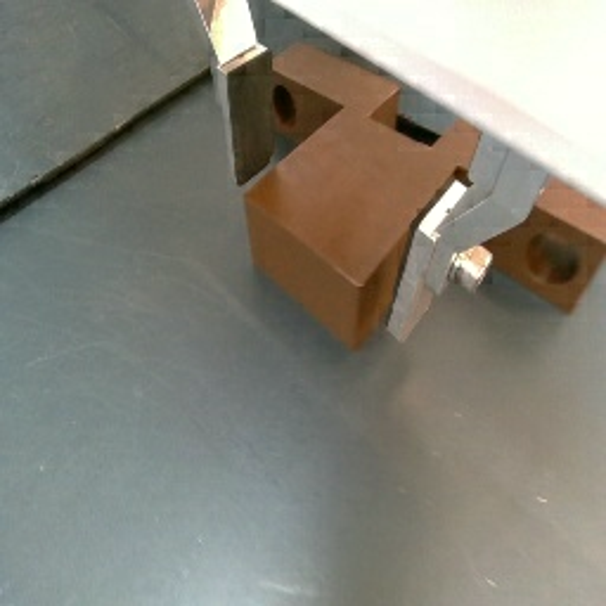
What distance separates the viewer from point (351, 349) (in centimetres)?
15.0

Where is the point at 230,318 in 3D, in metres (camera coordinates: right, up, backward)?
(-0.028, -0.004, -0.161)

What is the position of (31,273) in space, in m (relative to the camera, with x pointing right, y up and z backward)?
(-0.129, 0.012, -0.180)

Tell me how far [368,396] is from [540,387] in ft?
0.21

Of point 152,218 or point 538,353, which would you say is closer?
point 538,353

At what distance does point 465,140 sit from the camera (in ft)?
0.55

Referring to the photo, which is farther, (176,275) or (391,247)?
(176,275)

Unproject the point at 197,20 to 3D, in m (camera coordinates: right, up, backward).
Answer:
(-0.070, 0.152, -0.260)

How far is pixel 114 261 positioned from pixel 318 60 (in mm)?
139

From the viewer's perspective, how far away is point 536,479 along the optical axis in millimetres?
121

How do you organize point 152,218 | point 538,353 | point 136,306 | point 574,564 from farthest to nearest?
point 152,218 → point 136,306 → point 538,353 → point 574,564

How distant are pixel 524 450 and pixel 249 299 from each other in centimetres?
11.4

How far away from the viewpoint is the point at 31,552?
0.385 ft

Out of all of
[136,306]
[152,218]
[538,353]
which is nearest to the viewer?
[538,353]

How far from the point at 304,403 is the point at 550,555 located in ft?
0.28

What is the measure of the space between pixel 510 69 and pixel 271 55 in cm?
11.7

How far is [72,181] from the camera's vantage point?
0.22 m

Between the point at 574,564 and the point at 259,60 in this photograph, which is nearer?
the point at 574,564

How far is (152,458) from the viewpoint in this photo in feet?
0.43

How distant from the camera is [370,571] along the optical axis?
0.11 meters

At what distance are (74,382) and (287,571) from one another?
101 mm

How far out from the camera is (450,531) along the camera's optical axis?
0.377ft

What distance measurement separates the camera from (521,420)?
5.19 inches
